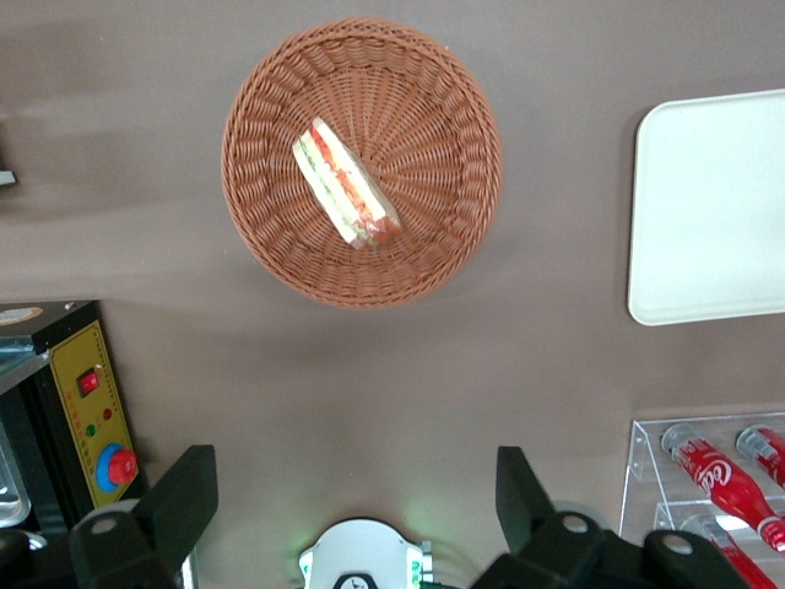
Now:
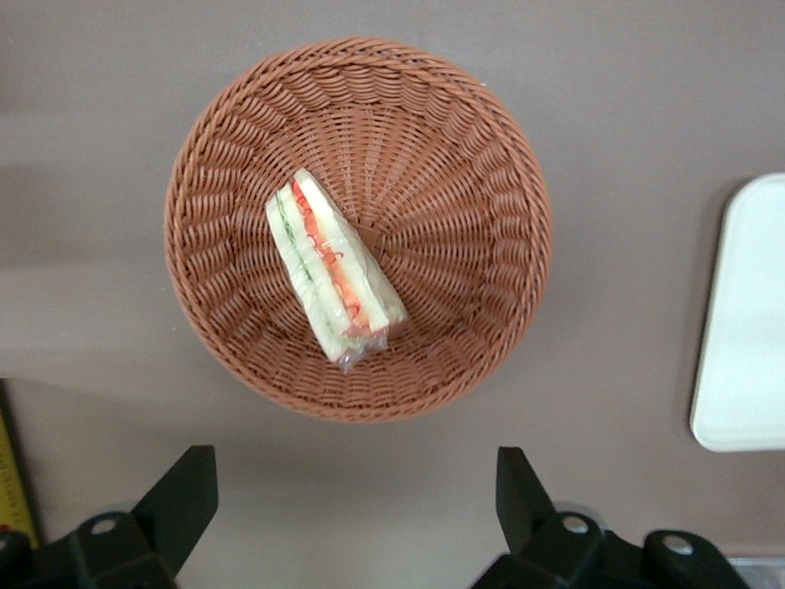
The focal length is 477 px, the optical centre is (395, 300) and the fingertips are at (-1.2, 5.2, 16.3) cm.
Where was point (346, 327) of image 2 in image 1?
[356, 218]
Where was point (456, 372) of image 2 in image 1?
[440, 265]
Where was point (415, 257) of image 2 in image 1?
[404, 181]
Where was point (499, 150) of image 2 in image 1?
[459, 93]
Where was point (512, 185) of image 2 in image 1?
[470, 120]
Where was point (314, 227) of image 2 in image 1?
[329, 156]
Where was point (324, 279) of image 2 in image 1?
[338, 189]
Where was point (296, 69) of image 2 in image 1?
[310, 43]
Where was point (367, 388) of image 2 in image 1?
[374, 284]
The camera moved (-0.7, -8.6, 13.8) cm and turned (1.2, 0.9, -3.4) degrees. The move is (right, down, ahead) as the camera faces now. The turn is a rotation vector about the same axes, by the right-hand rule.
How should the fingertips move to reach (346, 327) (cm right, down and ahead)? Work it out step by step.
Match in image 1: (356, 218)
Lens distortion: small
Without the rotation = (356, 218) rotated by (-1.2, -0.9, 3.4) degrees = (353, 226)
Parallax in y = 226 - 327 = -101 px
Pixels from centre = 226 - 300 = -74 px
Depth = (focal length · move down - pixels from centre · move ahead) / parallax = (477 · (-8.6) - (-74) · 13.8) / (-101) = (-4102.2 - (-1021.2)) / (-101) = -3081 / (-101) = 30.5 cm
Right of the camera = (x - centre x) · depth / focal length = (346 - 395) · 30.5 / 477 = -3.1 cm
Down from the camera = (y - centre y) · depth / focal length = (327 - 300) · 30.5 / 477 = 1.7 cm
Offset = (right, down, depth) - fingertips = (-3.1, 1.7, 30.5) - (-1.2, 5.2, 16.3) = (-1.9, -3.5, 14.2) cm
Would the fingertips close on that exact spot? no
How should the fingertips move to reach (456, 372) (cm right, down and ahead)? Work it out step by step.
Match in image 1: (440, 265)
Lens distortion: small
Without the rotation = (440, 265) rotated by (-1.2, -0.9, 3.4) degrees = (434, 278)
Parallax in y = 278 - 372 = -94 px
Pixels from centre = 278 - 300 = -22 px
Depth = (focal length · move down - pixels from centre · move ahead) / parallax = (477 · (-8.6) - (-22) · 13.8) / (-94) = (-4102.2 - (-303.6)) / (-94) = -3798.6 / (-94) = 40.4 cm
Right of the camera = (x - centre x) · depth / focal length = (456 - 395) · 40.4 / 477 = 5.2 cm
Down from the camera = (y - centre y) · depth / focal length = (372 - 300) · 40.4 / 477 = 6.1 cm
Offset = (right, down, depth) - fingertips = (5.2, 6.1, 40.4) - (-1.2, 5.2, 16.3) = (6.4, 0.9, 24.1) cm
Would the fingertips close on that exact spot? no
